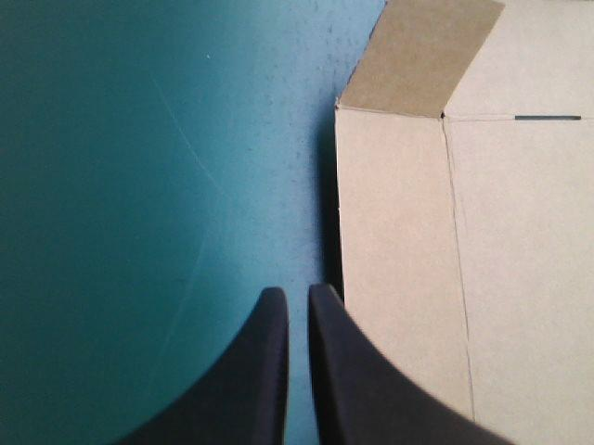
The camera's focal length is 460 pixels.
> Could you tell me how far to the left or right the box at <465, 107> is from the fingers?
Should be 135 millimeters right.
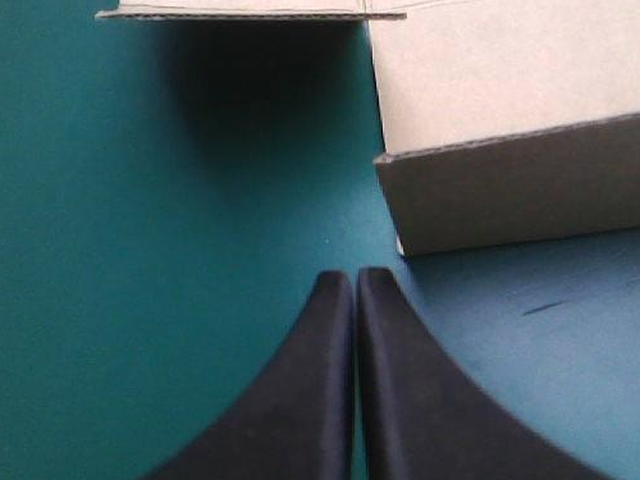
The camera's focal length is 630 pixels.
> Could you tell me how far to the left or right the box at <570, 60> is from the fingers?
Should be 83 millimeters right.
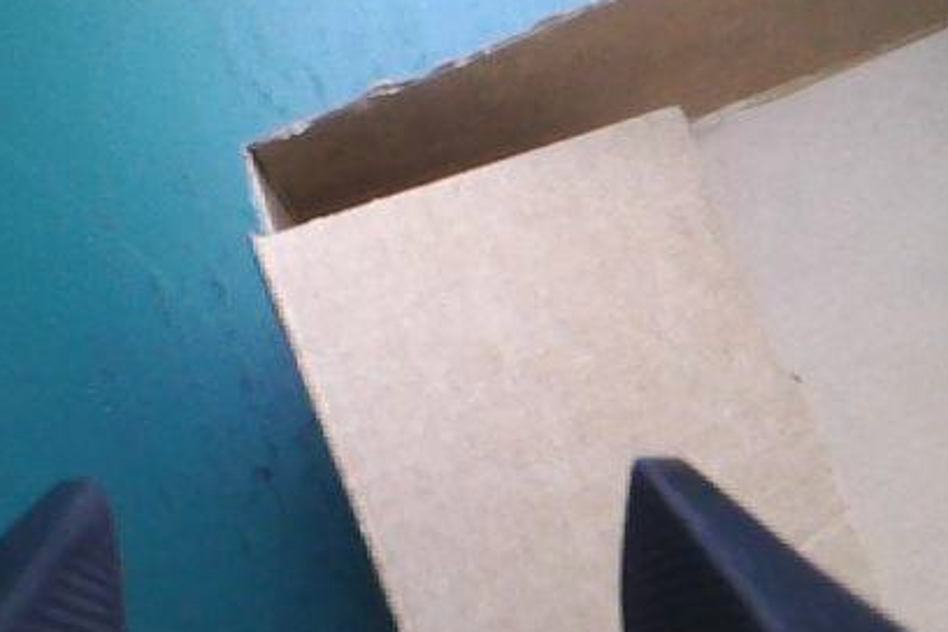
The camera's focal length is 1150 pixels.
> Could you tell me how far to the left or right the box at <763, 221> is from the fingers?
Should be 109 millimeters right.
